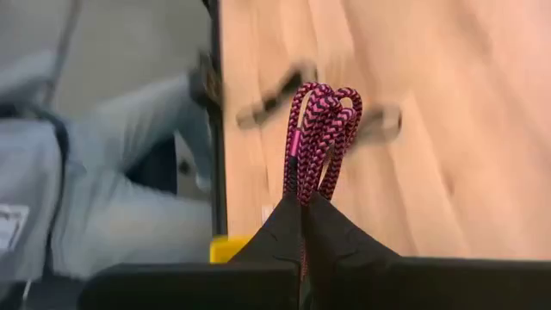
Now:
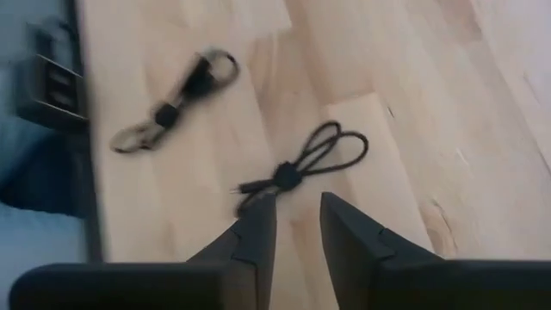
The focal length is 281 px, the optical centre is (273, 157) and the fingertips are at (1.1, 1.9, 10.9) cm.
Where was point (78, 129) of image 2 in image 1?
[216, 111]
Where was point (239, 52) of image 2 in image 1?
[320, 66]
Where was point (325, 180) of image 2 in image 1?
[371, 149]
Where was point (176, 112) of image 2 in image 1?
[275, 101]
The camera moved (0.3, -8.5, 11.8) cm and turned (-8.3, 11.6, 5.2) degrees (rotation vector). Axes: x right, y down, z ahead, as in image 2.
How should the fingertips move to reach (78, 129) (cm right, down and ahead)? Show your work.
Match in image 1: (216, 111)
Lens distortion: small
With the camera's turn undone = (216, 111) rotated by (8.3, -11.6, -5.2) degrees = (144, 72)
Disparity in x = 144 − 78 = 66 px
Pixels from centre = 144 − 273 = -129 px
Depth = (focal length × move right − pixels from centre × move ahead) / disparity = (281 × 0.3 − (-129) × 11.8) / 66 = (84.3 − (-1522.2)) / 66 = 1606.5 / 66 = 24.3 cm
Right of the camera ≈ -17.1 cm
Down from the camera ≈ -2.4 cm
Offset = (right, down, depth) − fingertips = (-17.1, -2.4, 24.3) − (1.1, 1.9, 10.9) = (-18.2, -4.3, 13.4) cm
Would closing now pinch that exact spot? no
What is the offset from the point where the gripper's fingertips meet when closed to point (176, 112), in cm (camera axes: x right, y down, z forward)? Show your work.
Match in image 1: (275, 101)
Lens distortion: small
With the camera's turn undone = (275, 101) rotated by (8.3, -11.6, -5.2) degrees = (209, 58)
Disparity in y = 58 − 112 = -54 px
Pixels from centre = 58 − 157 = -99 px
Depth = (focal length × move down − pixels from centre × move ahead) / disparity = (281 × (-8.5) − (-99) × 11.8) / (-54) = (-2388.5 − (-1168.2)) / (-54) = -1220.3 / (-54) = 22.6 cm
Right of the camera = (x − centre x) × depth / focal length = (176 − 273) × 22.6 / 281 = -7.8 cm
Down from the camera = (y − centre y) × depth / focal length = (112 − 157) × 22.6 / 281 = -3.6 cm
Offset = (right, down, depth) − fingertips = (-7.8, -3.6, 22.6) − (1.1, 1.9, 10.9) = (-8.9, -5.5, 11.7) cm
Would closing now pinch that exact spot? no
